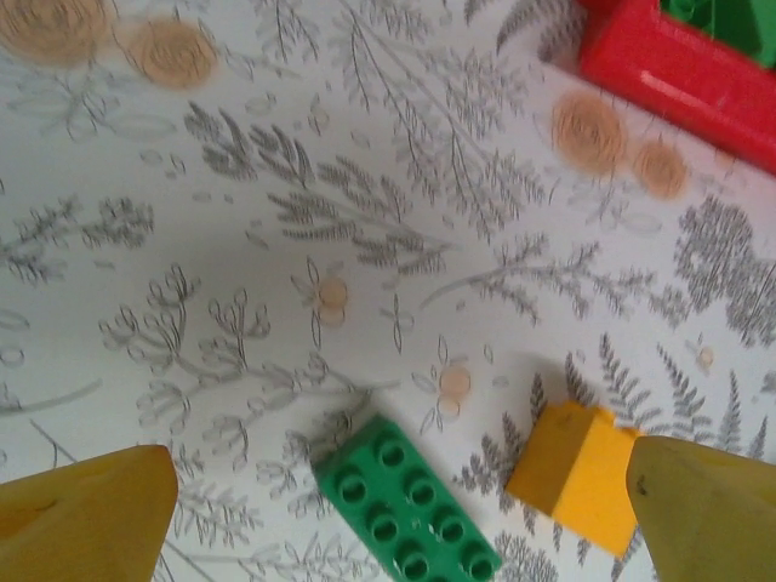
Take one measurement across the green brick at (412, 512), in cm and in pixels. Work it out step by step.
Physical size: about 3.1 cm
Opposite edges: (369, 548), (445, 486)
Size in the image = sqrt((445 - 369)^2 + (548 - 486)^2) = 98 px
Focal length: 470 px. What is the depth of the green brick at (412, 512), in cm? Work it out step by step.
Distance from the camera = focal length * physical size / size in the image = 470 * 3.1 / 98 = 14.9 cm
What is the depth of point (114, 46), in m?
0.165
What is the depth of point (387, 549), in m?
0.152
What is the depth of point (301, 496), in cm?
16.3
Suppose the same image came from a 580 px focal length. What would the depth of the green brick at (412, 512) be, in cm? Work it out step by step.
Distance from the camera = focal length * physical size / size in the image = 580 * 3.1 / 98 = 18.3 cm
